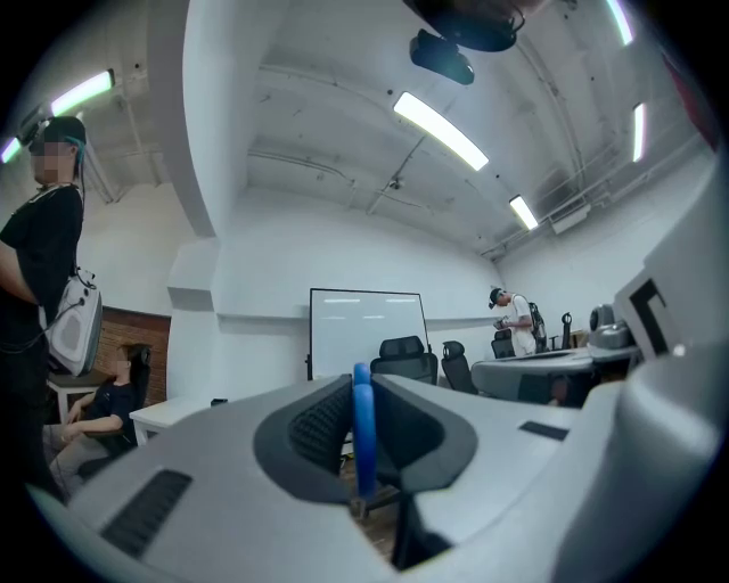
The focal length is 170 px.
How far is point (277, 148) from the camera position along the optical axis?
1.54 m

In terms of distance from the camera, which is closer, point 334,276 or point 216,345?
point 216,345

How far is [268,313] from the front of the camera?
1395mm

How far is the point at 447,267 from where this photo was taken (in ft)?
9.65

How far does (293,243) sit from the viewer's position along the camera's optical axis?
1.75 m

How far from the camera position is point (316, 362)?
1.29 m

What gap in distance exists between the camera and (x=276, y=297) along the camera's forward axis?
147.7 centimetres

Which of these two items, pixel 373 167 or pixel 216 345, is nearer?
pixel 216 345

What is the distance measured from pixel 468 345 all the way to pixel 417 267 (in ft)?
5.57

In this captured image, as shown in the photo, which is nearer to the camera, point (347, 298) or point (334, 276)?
point (347, 298)

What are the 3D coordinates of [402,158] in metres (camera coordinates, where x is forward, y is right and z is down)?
(1.895, 0.503, -1.732)

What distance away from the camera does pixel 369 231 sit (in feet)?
7.69

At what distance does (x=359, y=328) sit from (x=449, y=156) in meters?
2.54

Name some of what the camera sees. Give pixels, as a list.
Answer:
- blue handle (362, 438)

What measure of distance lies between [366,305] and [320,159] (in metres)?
1.86

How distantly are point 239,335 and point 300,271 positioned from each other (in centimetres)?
84.5

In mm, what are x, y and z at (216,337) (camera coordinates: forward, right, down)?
(1186, -1268, 405)

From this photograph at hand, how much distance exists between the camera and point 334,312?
59.21 inches
